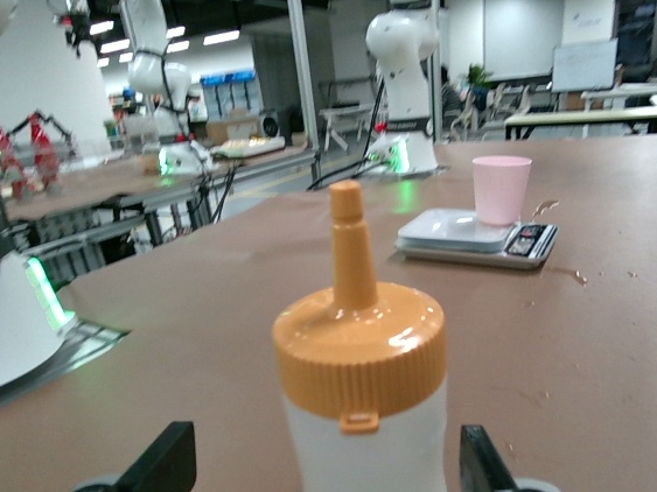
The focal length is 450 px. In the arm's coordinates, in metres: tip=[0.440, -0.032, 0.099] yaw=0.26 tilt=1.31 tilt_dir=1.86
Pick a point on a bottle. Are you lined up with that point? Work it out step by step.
Bottle: at (364, 455)
Spot straight below the gripper: (331, 433)
Gap right in the image ~ 0.013 m
Gap up in the image ~ -0.026 m
Image right, in the arm's axes = (cos(yaw), sin(yaw)) = (cos(0.26), sin(0.26)) = (0.966, 0.257)
Image up, in the arm's axes = (-sin(yaw), cos(yaw)) = (-0.257, 0.966)
Move = gap right * image right + gap up * image up = 0.013 * (0.966, 0.257) + (-0.026) * (-0.257, 0.966) = (0.019, -0.022) m
Goal = tip + move = (0.440, -0.032) + (0.019, -0.022) = (0.459, -0.054) m
Length of the move = sqrt(0.019**2 + (-0.022)**2) = 0.029 m
Lined up (within 0.02 m)? 0.029 >= 0.02, so no
